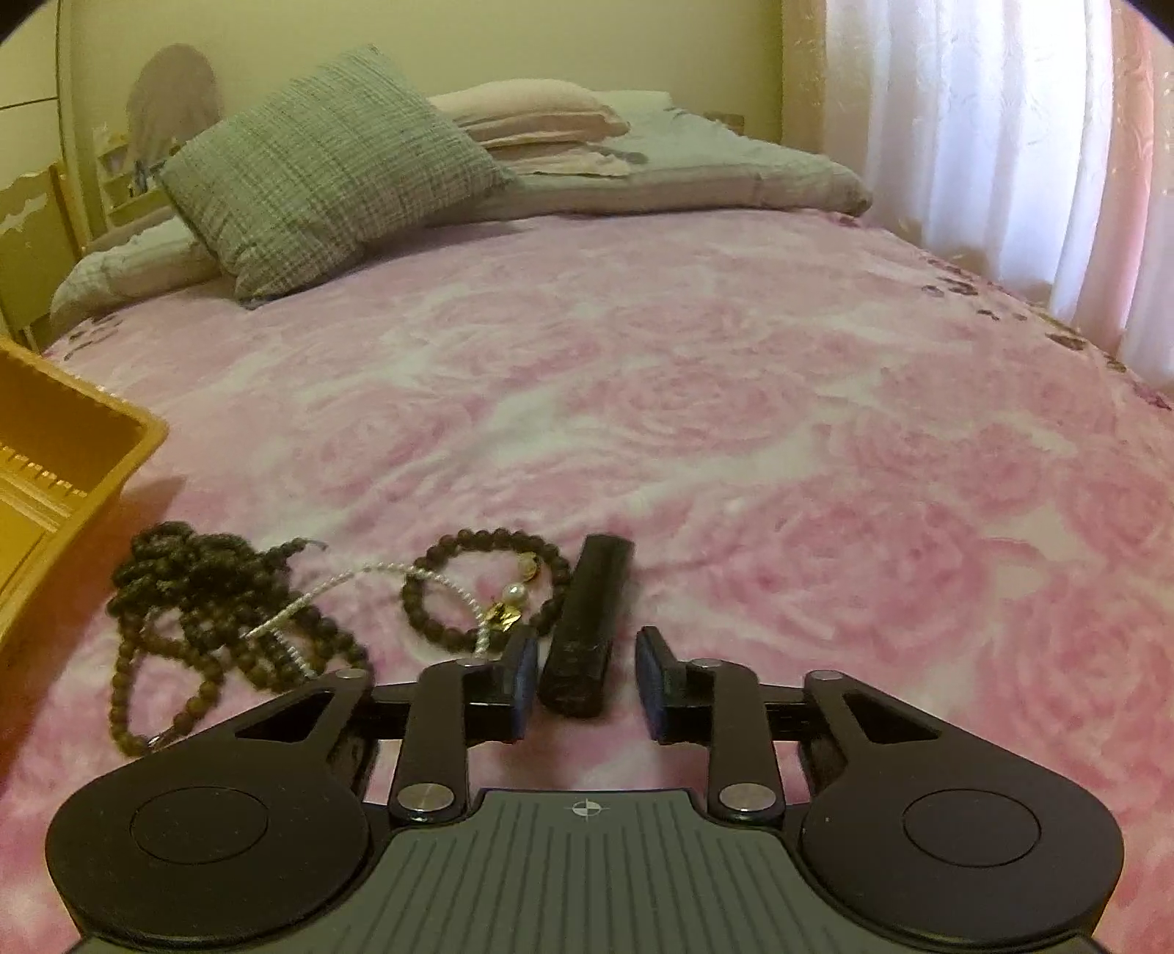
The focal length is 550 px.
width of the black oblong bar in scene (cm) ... 1.8
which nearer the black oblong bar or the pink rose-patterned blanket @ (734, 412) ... black oblong bar
